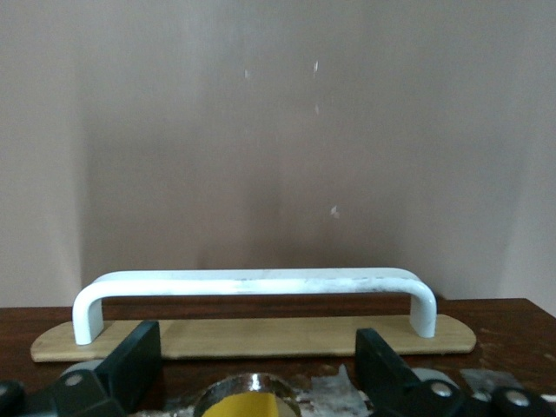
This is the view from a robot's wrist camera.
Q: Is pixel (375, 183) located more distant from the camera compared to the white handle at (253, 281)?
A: yes
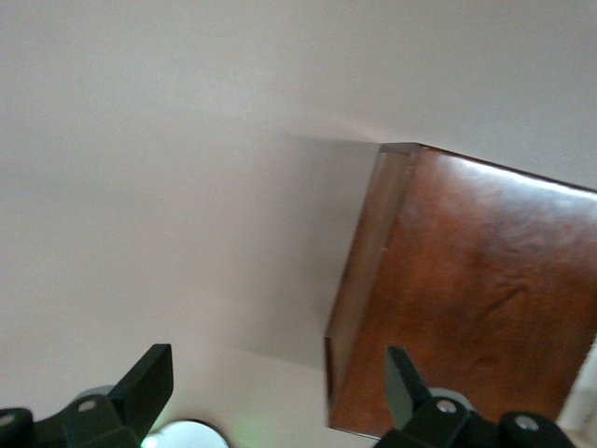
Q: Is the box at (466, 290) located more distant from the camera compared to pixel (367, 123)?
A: no
